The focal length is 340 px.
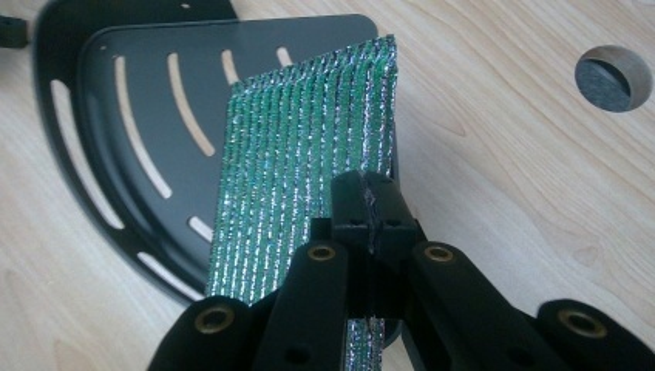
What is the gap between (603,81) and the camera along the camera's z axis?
235mm

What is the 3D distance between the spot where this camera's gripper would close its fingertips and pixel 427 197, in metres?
0.120

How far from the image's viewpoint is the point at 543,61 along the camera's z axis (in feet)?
0.765

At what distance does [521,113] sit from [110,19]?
11.80 inches

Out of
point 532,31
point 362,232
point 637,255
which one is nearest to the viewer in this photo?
point 362,232

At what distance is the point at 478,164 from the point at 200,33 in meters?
0.219

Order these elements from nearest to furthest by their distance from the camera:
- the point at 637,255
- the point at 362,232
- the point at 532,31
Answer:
the point at 362,232 → the point at 637,255 → the point at 532,31

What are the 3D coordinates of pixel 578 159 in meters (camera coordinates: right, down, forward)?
(0.165, -0.016, 0.219)

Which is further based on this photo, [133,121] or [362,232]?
[133,121]

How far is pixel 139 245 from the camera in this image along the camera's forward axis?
214 millimetres

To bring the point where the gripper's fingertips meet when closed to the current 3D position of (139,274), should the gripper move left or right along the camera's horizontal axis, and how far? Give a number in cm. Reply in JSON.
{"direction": "left", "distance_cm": 13.0}

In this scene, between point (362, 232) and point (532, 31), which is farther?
point (532, 31)

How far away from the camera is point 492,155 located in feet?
0.728

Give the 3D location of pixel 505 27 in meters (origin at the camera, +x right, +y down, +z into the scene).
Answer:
(0.128, -0.113, 0.239)

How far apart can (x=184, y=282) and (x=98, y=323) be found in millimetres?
61

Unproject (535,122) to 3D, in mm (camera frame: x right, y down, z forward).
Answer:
(140, -42, 225)

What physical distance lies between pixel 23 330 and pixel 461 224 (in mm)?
288

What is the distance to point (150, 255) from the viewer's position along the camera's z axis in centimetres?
21.6

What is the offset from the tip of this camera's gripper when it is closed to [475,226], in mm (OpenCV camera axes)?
(86, 20, 101)

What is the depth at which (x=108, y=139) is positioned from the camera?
0.235m

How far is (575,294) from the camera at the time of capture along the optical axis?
8.00 inches

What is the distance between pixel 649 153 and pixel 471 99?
0.118 metres

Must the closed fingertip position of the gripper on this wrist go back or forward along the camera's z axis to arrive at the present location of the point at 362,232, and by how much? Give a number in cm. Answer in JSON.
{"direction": "back", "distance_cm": 3.4}

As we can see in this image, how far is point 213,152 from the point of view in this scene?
230mm

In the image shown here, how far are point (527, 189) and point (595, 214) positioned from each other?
0.144ft

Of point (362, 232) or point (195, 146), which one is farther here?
point (195, 146)

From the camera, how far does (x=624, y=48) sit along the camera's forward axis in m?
0.233
